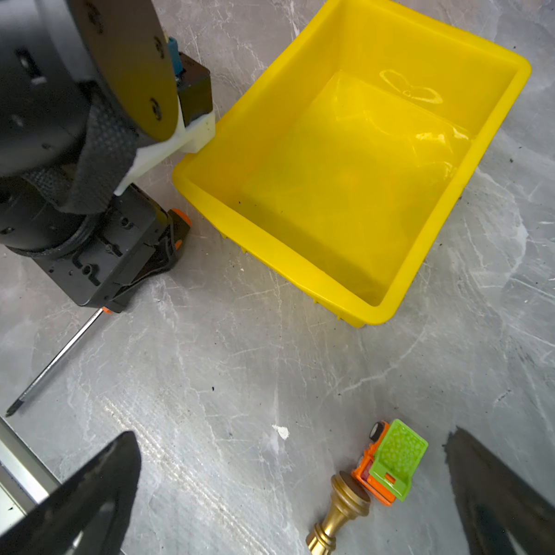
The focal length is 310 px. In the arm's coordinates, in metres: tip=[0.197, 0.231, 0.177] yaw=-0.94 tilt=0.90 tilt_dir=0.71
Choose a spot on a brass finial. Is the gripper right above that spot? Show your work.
Brass finial: pixel (339, 509)
Where the gripper would land: (319, 437)
Error right in the picture ≈ 0.013 m
Error up in the picture ≈ -0.043 m
Picture right, in the arm's axes = (cos(yaw), sin(yaw)) = (cos(-0.94), sin(-0.94)) = (0.590, -0.808)
Picture up, in the arm's axes = (-sin(yaw), cos(yaw)) = (0.808, 0.590)
Move = error right * picture right + error up * picture up = 0.013 * (0.590, -0.808) + (-0.043) * (0.808, 0.590) = (-0.027, -0.036) m
Goal = tip + move = (0.197, 0.231) + (-0.027, -0.036) = (0.170, 0.195) m
Length of the move = sqrt((-0.027)^2 + (-0.036)^2) = 0.045 m
Lined up (within 0.02 m)? 0.045 >= 0.02, so no
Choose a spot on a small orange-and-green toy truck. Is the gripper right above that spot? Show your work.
Small orange-and-green toy truck: pixel (391, 461)
Where the gripper would land: (319, 437)
Error right in the picture ≈ 0.049 m
Error up in the picture ≈ -0.014 m
Picture right, in the arm's axes = (cos(yaw), sin(yaw)) = (cos(-0.94), sin(-0.94)) = (0.590, -0.808)
Picture up, in the arm's axes = (-sin(yaw), cos(yaw)) = (0.808, 0.590)
Move = error right * picture right + error up * picture up = 0.049 * (0.590, -0.808) + (-0.014) * (0.808, 0.590) = (0.018, -0.048) m
Goal = tip + move = (0.197, 0.231) + (0.018, -0.048) = (0.215, 0.183) m
Length of the move = sqrt(0.018^2 + (-0.048)^2) = 0.051 m
Lined up (within 0.02 m)? 0.051 >= 0.02, so no
